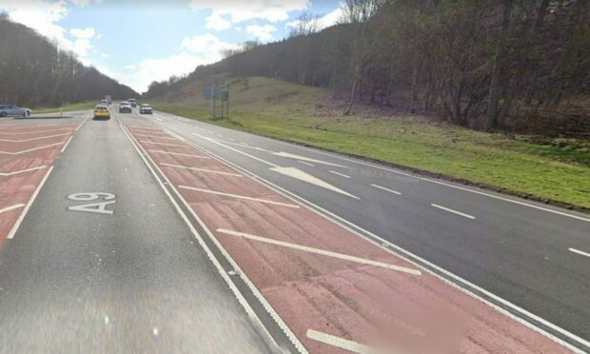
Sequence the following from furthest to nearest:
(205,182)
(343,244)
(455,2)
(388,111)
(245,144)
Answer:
(388,111) > (455,2) > (245,144) > (205,182) > (343,244)

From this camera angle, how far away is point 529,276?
5.21 meters

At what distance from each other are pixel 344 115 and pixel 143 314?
37764 millimetres

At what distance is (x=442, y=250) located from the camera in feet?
20.0

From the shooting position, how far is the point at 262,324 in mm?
3785

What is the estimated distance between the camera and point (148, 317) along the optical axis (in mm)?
3832

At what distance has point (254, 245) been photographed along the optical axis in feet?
19.3

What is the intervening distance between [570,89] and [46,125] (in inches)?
1573

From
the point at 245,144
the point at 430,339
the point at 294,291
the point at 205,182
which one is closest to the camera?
the point at 430,339

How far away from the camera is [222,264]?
5.21 meters

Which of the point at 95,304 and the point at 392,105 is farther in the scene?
the point at 392,105

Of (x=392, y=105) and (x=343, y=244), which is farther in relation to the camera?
(x=392, y=105)

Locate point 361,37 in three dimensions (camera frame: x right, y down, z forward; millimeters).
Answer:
(7140, -15051, 37750)

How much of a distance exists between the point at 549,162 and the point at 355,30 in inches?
1079

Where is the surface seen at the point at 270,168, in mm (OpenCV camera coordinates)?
(-916, -305, 13203)

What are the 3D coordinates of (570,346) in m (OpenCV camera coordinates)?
(2.88, 1.78, 3.66)

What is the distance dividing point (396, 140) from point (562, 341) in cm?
2064

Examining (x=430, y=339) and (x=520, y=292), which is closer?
(x=430, y=339)

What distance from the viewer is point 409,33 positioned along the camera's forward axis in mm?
33781

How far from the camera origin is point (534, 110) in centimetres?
2764

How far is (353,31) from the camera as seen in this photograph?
38812 millimetres

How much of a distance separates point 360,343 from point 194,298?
6.68ft

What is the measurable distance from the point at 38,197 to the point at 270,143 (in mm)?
14245
